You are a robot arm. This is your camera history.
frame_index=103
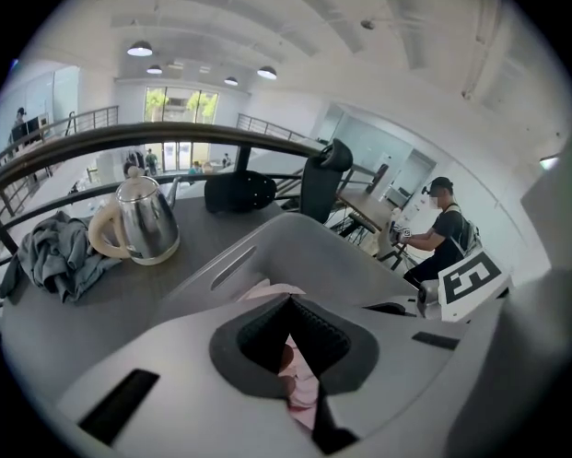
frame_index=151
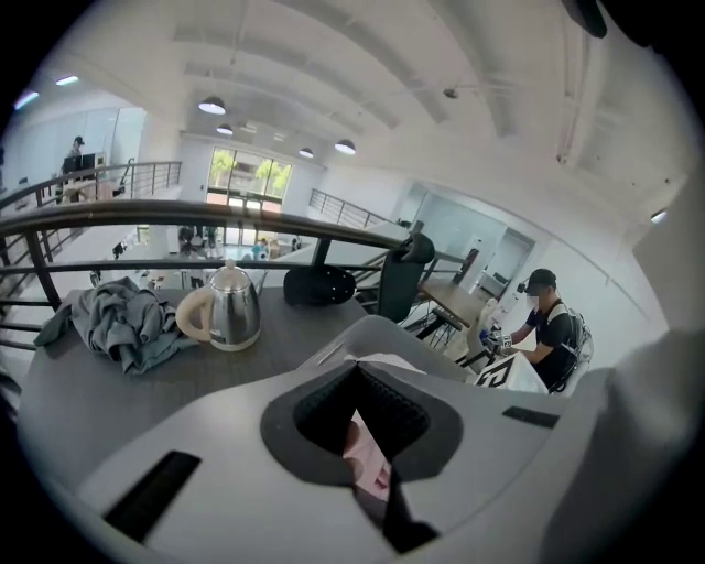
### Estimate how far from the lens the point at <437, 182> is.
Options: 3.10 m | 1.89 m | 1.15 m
3.10 m

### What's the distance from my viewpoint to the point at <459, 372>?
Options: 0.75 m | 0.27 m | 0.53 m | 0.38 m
0.27 m

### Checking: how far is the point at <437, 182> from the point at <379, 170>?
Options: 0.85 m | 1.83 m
1.83 m

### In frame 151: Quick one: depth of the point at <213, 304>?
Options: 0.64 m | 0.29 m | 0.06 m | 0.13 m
0.29 m

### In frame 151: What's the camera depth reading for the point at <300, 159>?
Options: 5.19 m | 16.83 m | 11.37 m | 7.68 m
5.19 m

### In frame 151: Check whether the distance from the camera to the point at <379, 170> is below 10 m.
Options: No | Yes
Yes

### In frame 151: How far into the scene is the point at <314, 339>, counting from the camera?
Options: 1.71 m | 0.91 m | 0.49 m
0.49 m

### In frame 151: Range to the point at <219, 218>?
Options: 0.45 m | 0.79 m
0.45 m

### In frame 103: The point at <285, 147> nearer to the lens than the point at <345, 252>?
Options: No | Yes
No

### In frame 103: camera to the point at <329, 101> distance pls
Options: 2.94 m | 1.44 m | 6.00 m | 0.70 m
2.94 m

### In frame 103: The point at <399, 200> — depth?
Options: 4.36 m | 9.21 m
4.36 m

